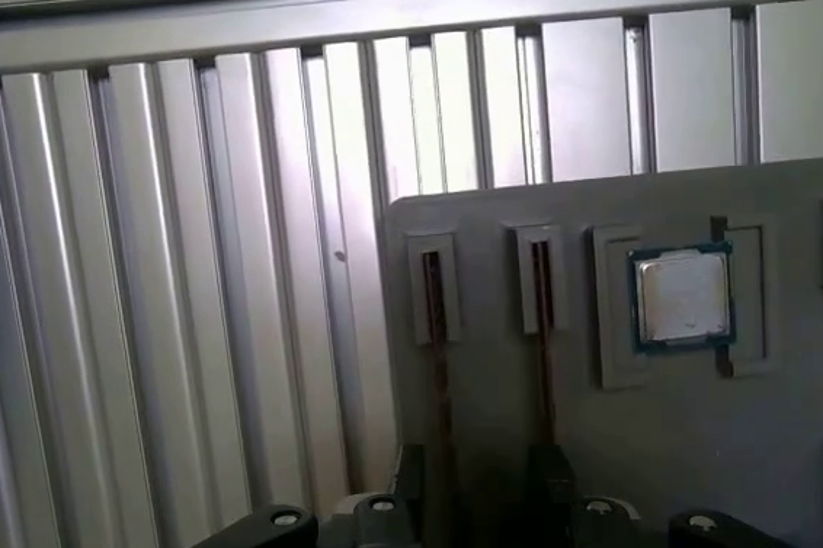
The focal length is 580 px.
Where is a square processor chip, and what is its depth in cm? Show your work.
Pixel: (682, 297)
Opposite edges: (679, 249), (686, 348)
Size in pixels = √((686 - 679)² + (348 - 249)²) = 99 px
Physical size ≈ 3.5 cm
Depth = focal length × physical size / size in pixels = 580 × 3.5 / 99 = 20.5 cm
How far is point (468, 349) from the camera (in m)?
0.213
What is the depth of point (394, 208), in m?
0.210
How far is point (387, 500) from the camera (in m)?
0.116
